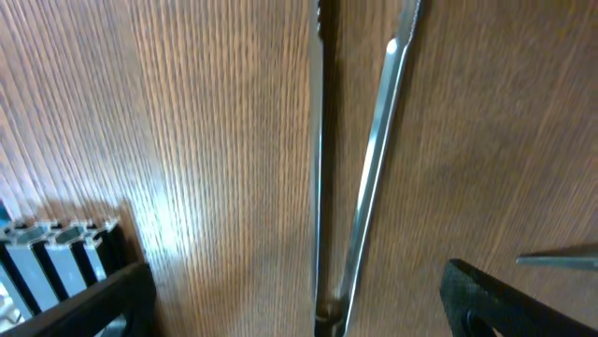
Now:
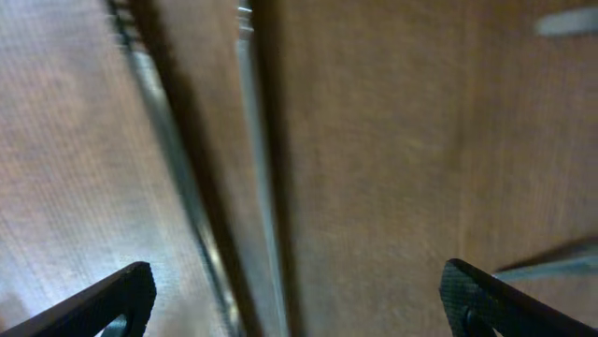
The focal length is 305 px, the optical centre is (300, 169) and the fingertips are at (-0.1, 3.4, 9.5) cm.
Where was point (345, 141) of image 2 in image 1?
[441, 133]
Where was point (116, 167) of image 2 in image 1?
[264, 119]
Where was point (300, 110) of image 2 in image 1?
[415, 103]
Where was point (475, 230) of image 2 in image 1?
[514, 221]
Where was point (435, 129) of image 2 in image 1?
[511, 138]
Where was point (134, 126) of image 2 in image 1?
[288, 91]
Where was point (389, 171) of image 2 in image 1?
[465, 162]
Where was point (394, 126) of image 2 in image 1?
[481, 129]
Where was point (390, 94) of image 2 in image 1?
[487, 105]
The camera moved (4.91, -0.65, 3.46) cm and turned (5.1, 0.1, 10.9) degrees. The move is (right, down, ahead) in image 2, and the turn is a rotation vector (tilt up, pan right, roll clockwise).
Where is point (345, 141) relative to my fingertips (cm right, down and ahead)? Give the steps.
Match in image 1: (441, 133)
Lens distortion: small
Without the rotation = (441, 133) rotated by (-5.1, -0.1, -10.9) degrees = (432, 135)
Disparity in x = 432 − 345 = 87 px
Pixels from centre = 432 − 300 = 132 px
Depth = (focal length × move right − pixels from centre × move ahead) / disparity = (305 × 4.91 − 132 × 3.46) / 87 = (1497.55 − 456.72) / 87 = 1040.83 / 87 = 12.0 cm
Right of the camera = (x − centre x) × depth / focal length = (345 − 300) × 12.0 / 305 = 1.8 cm
Down from the camera = (y − centre y) × depth / focal length = (141 − 169) × 12.0 / 305 = -1.1 cm
Offset = (right, down, depth) − fingertips = (1.8, -1.1, 12.0) − (-0.1, 3.4, 9.5) = (1.9, -4.5, 2.5) cm
Would the fingertips close on that exact spot? no
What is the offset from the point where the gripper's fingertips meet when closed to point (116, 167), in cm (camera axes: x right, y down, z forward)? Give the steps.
Match in image 1: (264, 119)
Lens distortion: small
Without the rotation = (264, 119) rotated by (-5.1, -0.1, -10.9) degrees = (258, 154)
Disparity in x = 258 − 116 = 142 px
Pixels from centre = 258 − 300 = -42 px
Depth = (focal length × move right − pixels from centre × move ahead) / disparity = (305 × 4.91 − (-42) × 3.46) / 142 = (1497.55 − (-145.32)) / 142 = 1642.87 / 142 = 11.6 cm
Right of the camera = (x − centre x) × depth / focal length = (116 − 300) × 11.6 / 305 = -7.0 cm
Down from the camera = (y − centre y) × depth / focal length = (167 − 169) × 11.6 / 305 = -0.1 cm
Offset = (right, down, depth) − fingertips = (-7.0, -0.1, 11.6) − (-0.1, 3.4, 9.5) = (-6.9, -3.5, 2.1) cm
Would the fingertips close on that exact spot? no
